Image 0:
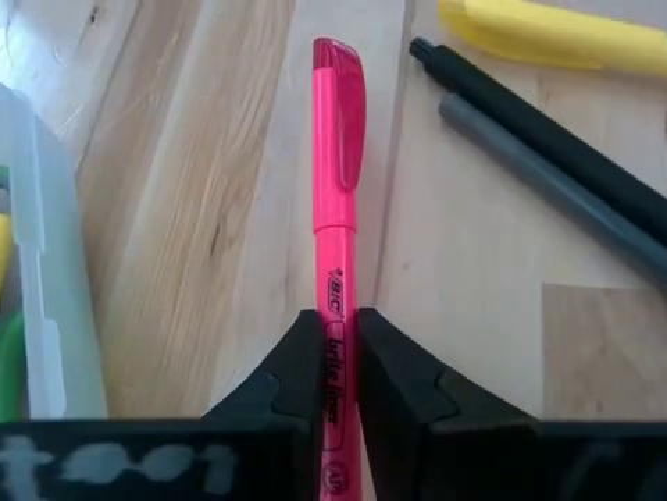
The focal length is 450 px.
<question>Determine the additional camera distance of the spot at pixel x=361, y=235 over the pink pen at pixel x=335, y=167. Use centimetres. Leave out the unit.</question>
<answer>2.4</answer>
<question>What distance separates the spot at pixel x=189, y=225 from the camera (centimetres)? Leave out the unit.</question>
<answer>15.1</answer>
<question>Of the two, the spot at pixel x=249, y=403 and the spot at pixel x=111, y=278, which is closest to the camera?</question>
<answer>spot at pixel x=249, y=403</answer>
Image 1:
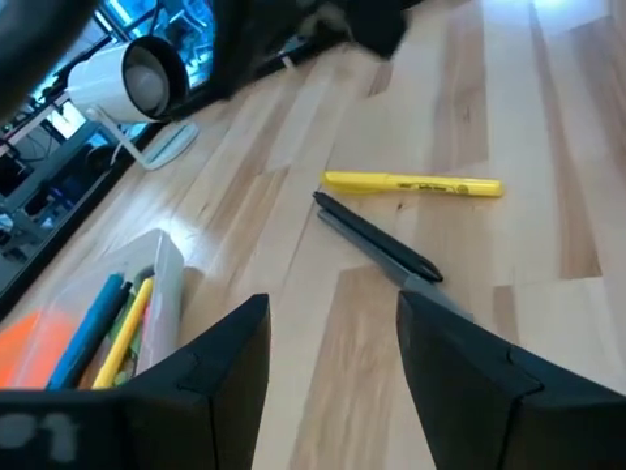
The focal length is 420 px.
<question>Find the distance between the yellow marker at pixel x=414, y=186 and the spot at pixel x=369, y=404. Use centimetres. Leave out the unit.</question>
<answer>14.5</answer>
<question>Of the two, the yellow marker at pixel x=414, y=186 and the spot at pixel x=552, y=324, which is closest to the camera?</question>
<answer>spot at pixel x=552, y=324</answer>
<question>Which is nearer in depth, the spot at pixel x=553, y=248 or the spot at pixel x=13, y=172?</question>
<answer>spot at pixel x=553, y=248</answer>
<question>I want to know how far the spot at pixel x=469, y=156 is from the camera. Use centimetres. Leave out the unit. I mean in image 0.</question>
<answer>14.1</answer>
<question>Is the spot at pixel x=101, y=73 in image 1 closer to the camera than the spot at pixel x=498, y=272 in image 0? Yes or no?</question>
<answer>No</answer>
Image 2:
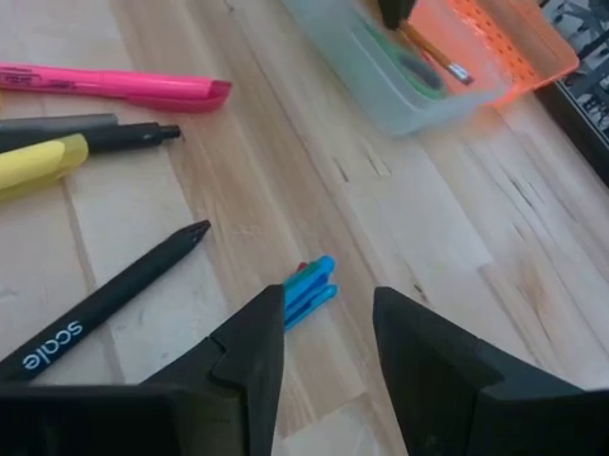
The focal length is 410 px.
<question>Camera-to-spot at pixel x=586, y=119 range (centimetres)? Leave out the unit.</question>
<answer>41.5</answer>
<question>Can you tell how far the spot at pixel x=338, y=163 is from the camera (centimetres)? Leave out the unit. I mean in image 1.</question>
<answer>36.6</answer>
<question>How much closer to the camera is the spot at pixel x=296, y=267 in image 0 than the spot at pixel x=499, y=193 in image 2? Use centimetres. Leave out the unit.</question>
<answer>16.6</answer>
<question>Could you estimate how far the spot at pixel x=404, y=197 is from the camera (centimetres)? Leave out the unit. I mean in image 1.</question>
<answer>28.9</answer>
